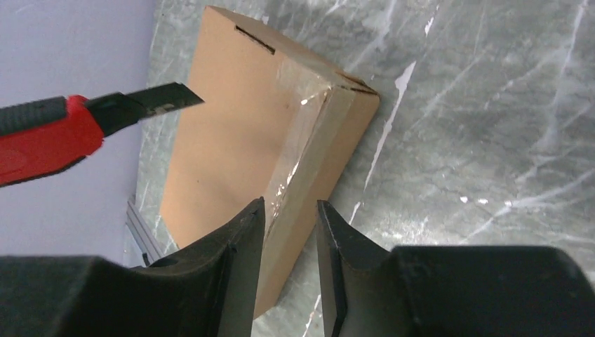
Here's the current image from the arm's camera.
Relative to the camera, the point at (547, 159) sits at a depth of 164 millimetres.
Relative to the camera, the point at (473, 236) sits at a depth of 192 millimetres.
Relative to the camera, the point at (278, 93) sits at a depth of 219 millimetres.
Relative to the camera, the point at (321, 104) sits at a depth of 190 millimetres.
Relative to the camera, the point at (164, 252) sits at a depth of 564 millimetres.
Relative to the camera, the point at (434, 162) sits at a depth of 207 millimetres.
